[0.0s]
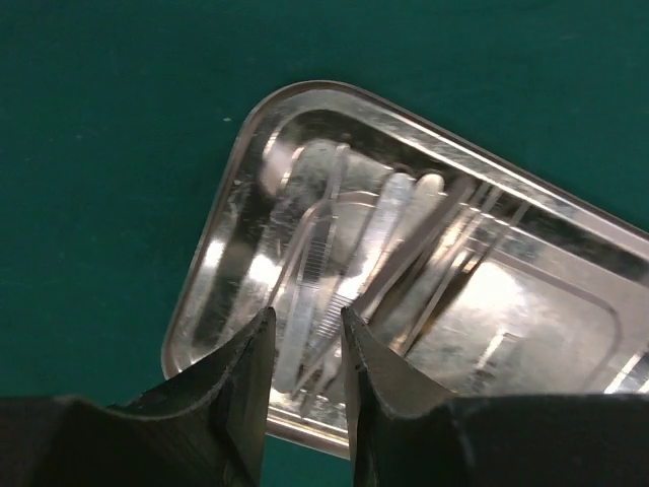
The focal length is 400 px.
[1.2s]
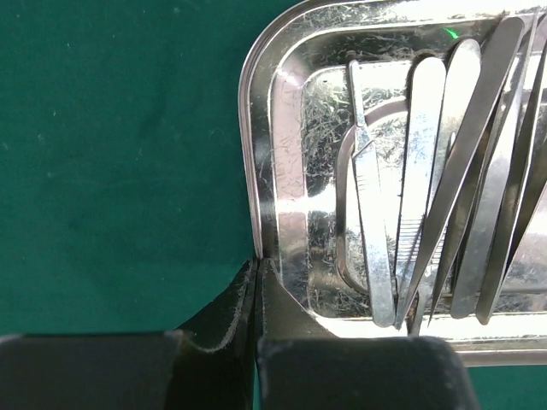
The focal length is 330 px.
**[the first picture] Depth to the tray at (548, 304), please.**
19.1 cm

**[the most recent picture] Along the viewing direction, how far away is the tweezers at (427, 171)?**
13.2 cm

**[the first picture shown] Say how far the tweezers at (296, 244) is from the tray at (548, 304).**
12.5 cm

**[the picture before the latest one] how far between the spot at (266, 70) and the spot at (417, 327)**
13.3 cm

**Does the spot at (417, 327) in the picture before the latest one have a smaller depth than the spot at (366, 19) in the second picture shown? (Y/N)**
N

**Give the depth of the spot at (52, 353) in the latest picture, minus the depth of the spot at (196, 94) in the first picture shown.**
-12.2 cm

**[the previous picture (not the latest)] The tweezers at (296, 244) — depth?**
17.6 cm

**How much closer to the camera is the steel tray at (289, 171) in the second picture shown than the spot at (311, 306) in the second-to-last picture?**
5.3 cm

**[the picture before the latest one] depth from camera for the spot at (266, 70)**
15.2 cm

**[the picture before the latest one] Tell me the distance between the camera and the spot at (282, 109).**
15.6 cm

